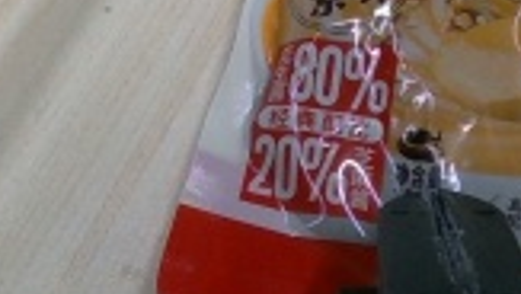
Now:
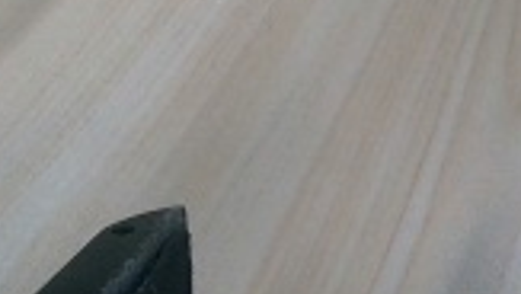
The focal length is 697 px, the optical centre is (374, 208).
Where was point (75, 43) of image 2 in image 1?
out of view
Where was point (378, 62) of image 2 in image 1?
out of view
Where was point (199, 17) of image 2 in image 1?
out of view
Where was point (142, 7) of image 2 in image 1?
out of view
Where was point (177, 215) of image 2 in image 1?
on the gripper
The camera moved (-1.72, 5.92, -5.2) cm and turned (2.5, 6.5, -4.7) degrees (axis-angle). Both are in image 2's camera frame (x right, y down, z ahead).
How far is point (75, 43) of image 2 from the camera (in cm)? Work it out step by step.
In image 1: out of view, so can't triangulate
Depth by eye ≈ 14.6 cm
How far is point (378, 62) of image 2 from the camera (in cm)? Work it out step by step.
In image 1: out of view, so can't triangulate
Depth by eye ≈ 16.0 cm
